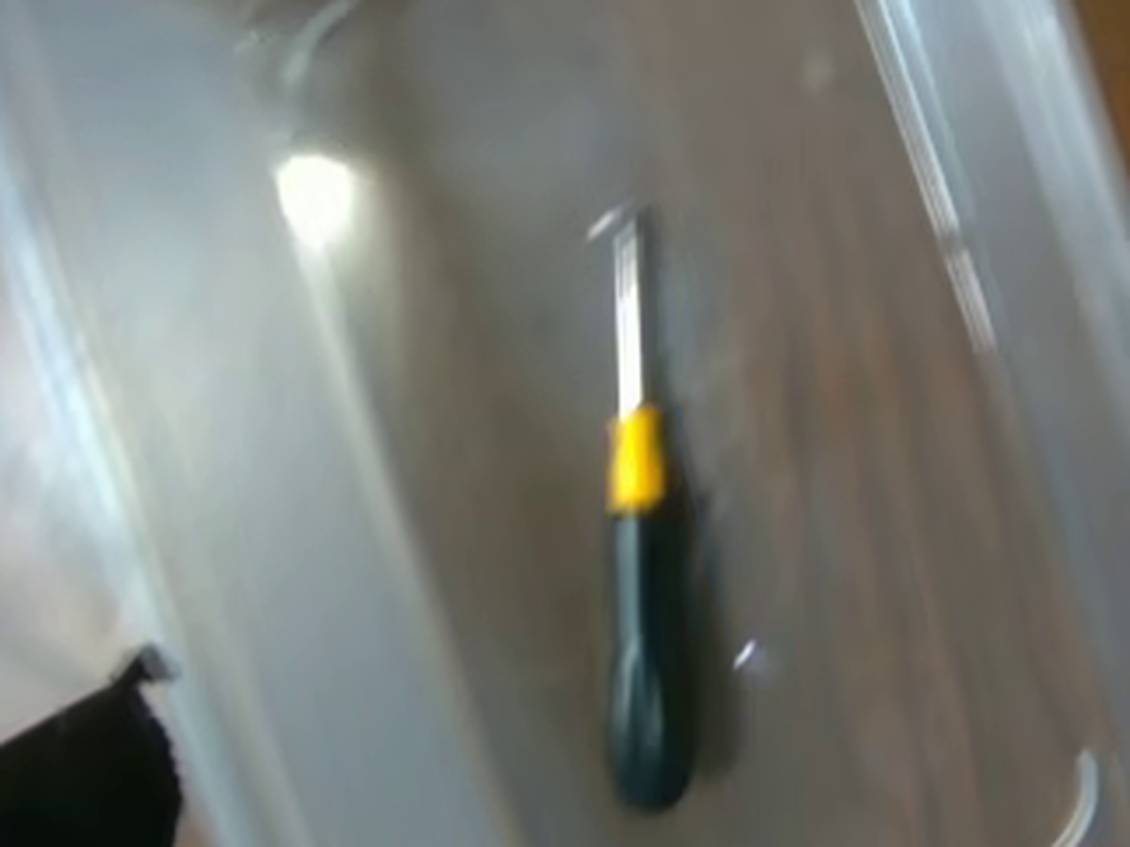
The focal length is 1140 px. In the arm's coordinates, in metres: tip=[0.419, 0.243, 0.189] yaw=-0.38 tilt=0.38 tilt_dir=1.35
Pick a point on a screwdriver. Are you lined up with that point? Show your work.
Screwdriver: at (655, 715)
Going straight down, the gripper lands at: (725, 459)
Offset right in the picture ≈ -0.016 m
Offset up in the picture ≈ -0.061 m
Picture right, in the arm's axes = (cos(yaw), sin(yaw)) = (cos(-0.38), sin(-0.38)) = (0.929, -0.371)
Picture up, in the arm's axes = (-sin(yaw), cos(yaw)) = (0.371, 0.929)
Move = offset right · picture right + offset up · picture up = -0.016 · (0.929, -0.371) + (-0.061) · (0.371, 0.929) = (-0.037, -0.051) m
New position = tip + move = (0.419, 0.243) + (-0.037, -0.051) = (0.382, 0.192) m
Distance to move = √((-0.037)² + (-0.051)²) = 0.063 m
Lined up (within 0.02 m)? 0.063 ≥ 0.02, so no
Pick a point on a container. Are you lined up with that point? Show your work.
Container: at (383, 1)
Going straight down, the gripper lands at: (725, 459)
Offset right in the picture ≈ -0.089 m
Offset up in the picture ≈ 0.116 m
Picture right, in the arm's axes = (cos(yaw), sin(yaw)) = (cos(-0.38), sin(-0.38)) = (0.929, -0.371)
Picture up, in the arm's axes = (-sin(yaw), cos(yaw)) = (0.371, 0.929)
Move = offset right · picture right + offset up · picture up = -0.089 · (0.929, -0.371) + 0.116 · (0.371, 0.929) = (-0.040, 0.141) m
New position = tip + move = (0.419, 0.243) + (-0.040, 0.141) = (0.379, 0.384) m
Distance to move = √((-0.040)² + 0.141²) = 0.147 m
Lined up (within 0.02 m)? 0.147 ≥ 0.02, so no
